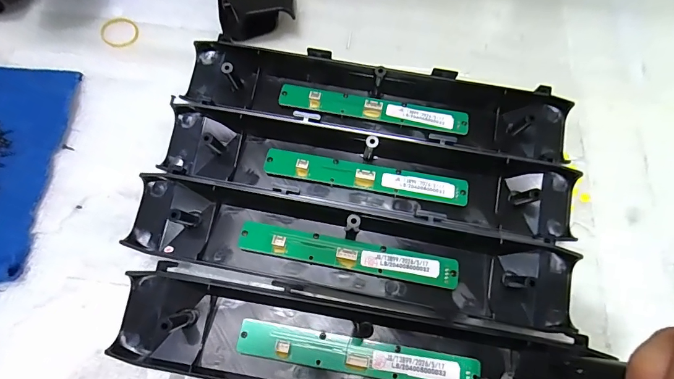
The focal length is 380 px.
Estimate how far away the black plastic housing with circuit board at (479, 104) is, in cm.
28.1
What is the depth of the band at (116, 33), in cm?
31.0
